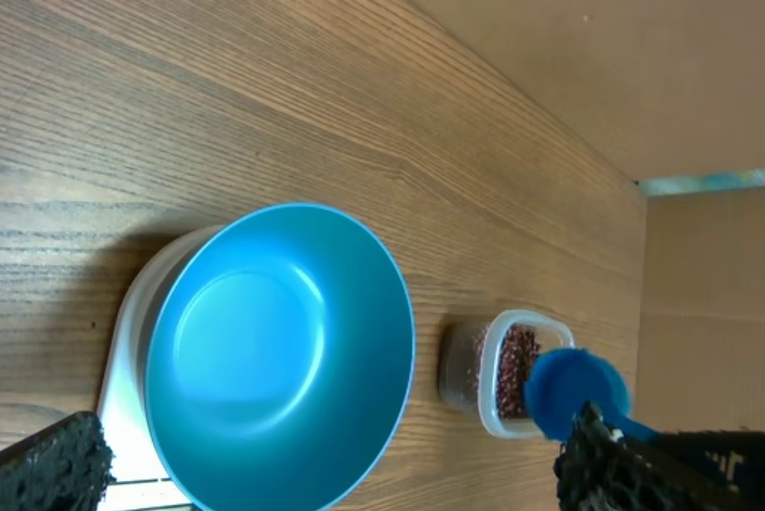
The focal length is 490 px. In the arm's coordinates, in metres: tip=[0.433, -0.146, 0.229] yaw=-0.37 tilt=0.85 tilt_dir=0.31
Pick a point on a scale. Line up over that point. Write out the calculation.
Scale: at (146, 508)
Spot straight below the gripper: (67, 336)
Gap right in the picture: about 0.041 m
Gap up in the picture: about -0.102 m
Picture right, in the arm's axes = (cos(yaw), sin(yaw)) = (cos(-0.37), sin(-0.37)) = (0.932, -0.362)
Picture up, in the arm's axes = (-sin(yaw), cos(yaw)) = (0.362, 0.932)
Move = gap right * picture right + gap up * picture up = 0.041 * (0.932, -0.362) + (-0.102) * (0.362, 0.932) = (0.001, -0.110) m
New position = tip + move = (0.433, -0.146) + (0.001, -0.110) = (0.434, -0.256) m
Length of the move = sqrt(0.001^2 + (-0.110)^2) = 0.110 m
Lined up before the move (within 0.02 m)? 0.110 >= 0.02, so no
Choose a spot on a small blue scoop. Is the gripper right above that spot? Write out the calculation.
Small blue scoop: at (573, 379)
Spot straight below the gripper: (67, 336)
Gap right in the picture: about 0.400 m
Gap up in the picture: about -0.054 m
Picture right, in the arm's axes = (cos(yaw), sin(yaw)) = (cos(-0.37), sin(-0.37)) = (0.932, -0.362)
Picture up, in the arm's axes = (-sin(yaw), cos(yaw)) = (0.362, 0.932)
Move = gap right * picture right + gap up * picture up = 0.400 * (0.932, -0.362) + (-0.054) * (0.362, 0.932) = (0.353, -0.195) m
New position = tip + move = (0.433, -0.146) + (0.353, -0.195) = (0.786, -0.341) m
Length of the move = sqrt(0.353^2 + (-0.195)^2) = 0.403 m
Lined up (within 0.02 m)? 0.403 >= 0.02, so no
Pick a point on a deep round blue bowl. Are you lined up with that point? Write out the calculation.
Deep round blue bowl: at (279, 365)
Spot straight below the gripper: (67, 336)
Gap right in the picture: about 0.116 m
Gap up in the picture: about -0.022 m
Picture right, in the arm's axes = (cos(yaw), sin(yaw)) = (cos(-0.37), sin(-0.37)) = (0.932, -0.362)
Picture up, in the arm's axes = (-sin(yaw), cos(yaw)) = (0.362, 0.932)
Move = gap right * picture right + gap up * picture up = 0.116 * (0.932, -0.362) + (-0.022) * (0.362, 0.932) = (0.100, -0.062) m
New position = tip + move = (0.433, -0.146) + (0.100, -0.062) = (0.533, -0.208) m
Length of the move = sqrt(0.100^2 + (-0.062)^2) = 0.118 m
Lined up (within 0.02 m)? 0.118 >= 0.02, so no
